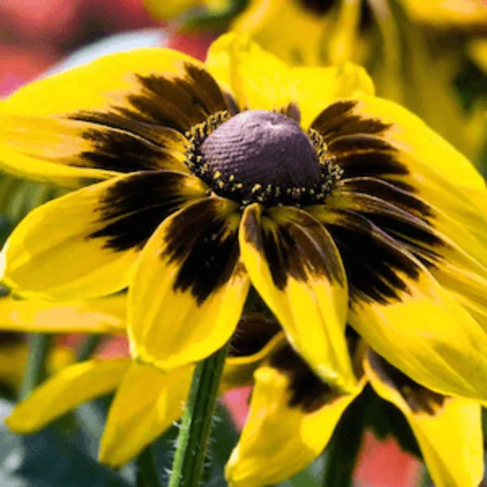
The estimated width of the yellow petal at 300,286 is 1.2 centimetres.
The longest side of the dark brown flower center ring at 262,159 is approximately 2.3 centimetres.
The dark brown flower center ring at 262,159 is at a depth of 27.2 centimetres.
